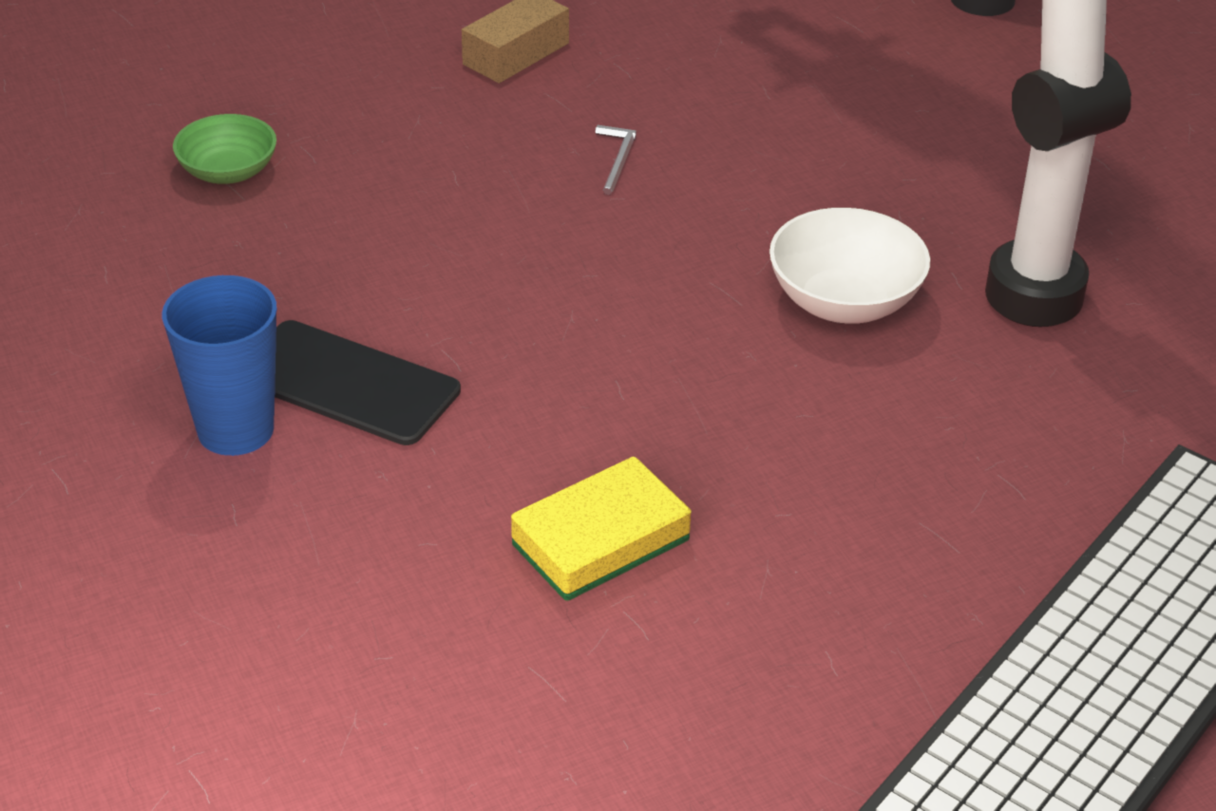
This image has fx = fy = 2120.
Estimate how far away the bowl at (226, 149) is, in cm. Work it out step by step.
Physical size ≈ 8.1 cm
Opposite edges: (173, 149), (274, 149)
Apparent size = 274 - 173 = 101 px
Distance from the camera = focal length * physical size / apparent size = 2120 * 8.1 / 101 = 170.0 cm
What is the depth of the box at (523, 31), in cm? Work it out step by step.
Physical size ≈ 10.4 cm
Opposite edges: (464, 64), (567, 8)
Apparent size = sqrt((567 - 464)^2 + (64 - 8)^2) = 117 px
Distance from the camera = focal length * physical size / apparent size = 2120 * 10.4 / 117 = 188.4 cm
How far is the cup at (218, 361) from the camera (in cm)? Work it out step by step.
Physical size ≈ 12.4 cm
Opposite edges: (218, 275), (218, 453)
Apparent size = 453 - 275 = 178 px
Distance from the camera = focal length * physical size / apparent size = 2120 * 12.4 / 178 = 147.7 cm
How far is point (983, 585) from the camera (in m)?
1.397
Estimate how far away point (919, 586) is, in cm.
139.6
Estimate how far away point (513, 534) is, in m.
1.408
